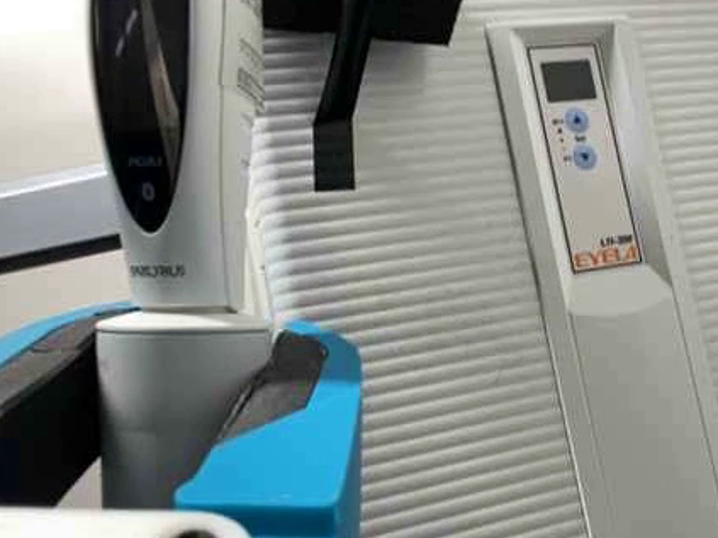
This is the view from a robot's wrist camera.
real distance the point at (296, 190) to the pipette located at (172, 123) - 229 millimetres
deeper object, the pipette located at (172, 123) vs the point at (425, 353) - the point at (425, 353)
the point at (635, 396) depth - 348 millimetres
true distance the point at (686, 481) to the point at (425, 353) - 142 millimetres
